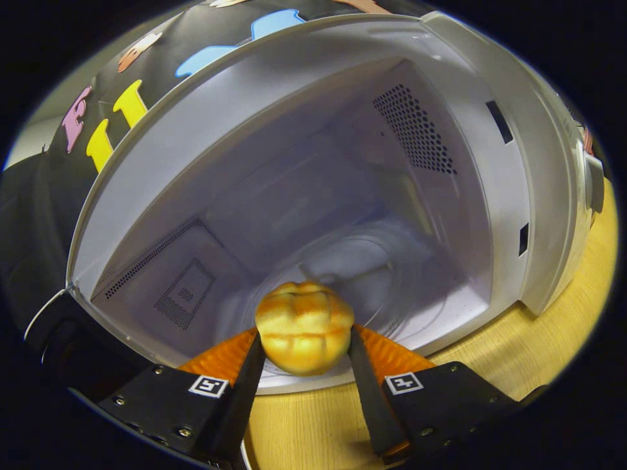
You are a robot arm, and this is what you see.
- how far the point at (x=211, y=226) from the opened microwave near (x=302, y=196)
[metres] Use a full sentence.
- Measured point to point, the point at (x=211, y=226) and the opened microwave near (x=302, y=196) are 0.173 metres apart.
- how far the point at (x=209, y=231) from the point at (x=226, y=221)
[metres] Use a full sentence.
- Measured point to point, the point at (x=209, y=231) and the point at (x=226, y=221) are 0.043 metres apart.
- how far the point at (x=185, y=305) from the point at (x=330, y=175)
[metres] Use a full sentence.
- Measured point to point, the point at (x=185, y=305) and the point at (x=330, y=175) are 0.303 metres apart.
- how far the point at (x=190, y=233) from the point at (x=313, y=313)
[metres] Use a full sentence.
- Measured point to point, the point at (x=190, y=233) and the point at (x=313, y=313) are 0.293 metres apart.
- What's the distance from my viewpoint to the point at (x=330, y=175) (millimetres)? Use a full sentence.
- The point at (x=330, y=175) lies at roughly 315 millimetres from the camera.
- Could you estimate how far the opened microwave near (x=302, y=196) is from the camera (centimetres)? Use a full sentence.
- The opened microwave near (x=302, y=196) lies at roughly 33.5 centimetres from the camera.
